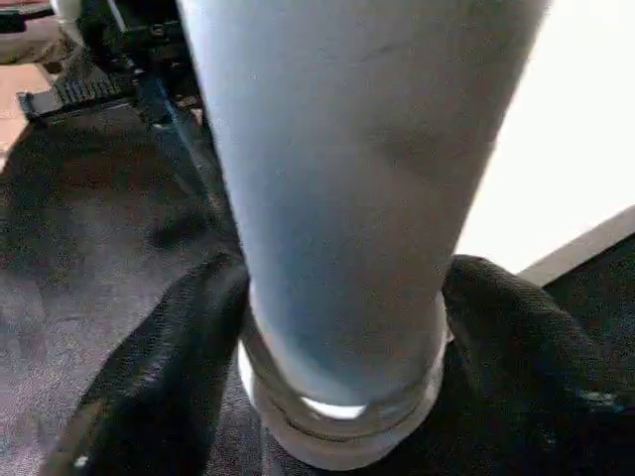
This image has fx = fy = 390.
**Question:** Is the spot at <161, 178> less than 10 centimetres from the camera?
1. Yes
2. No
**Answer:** 2.

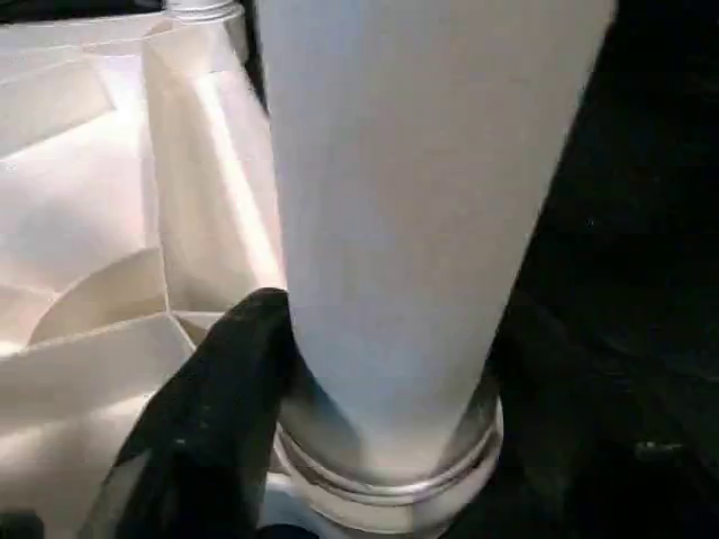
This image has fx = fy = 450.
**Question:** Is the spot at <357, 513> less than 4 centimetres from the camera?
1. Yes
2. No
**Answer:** 2.

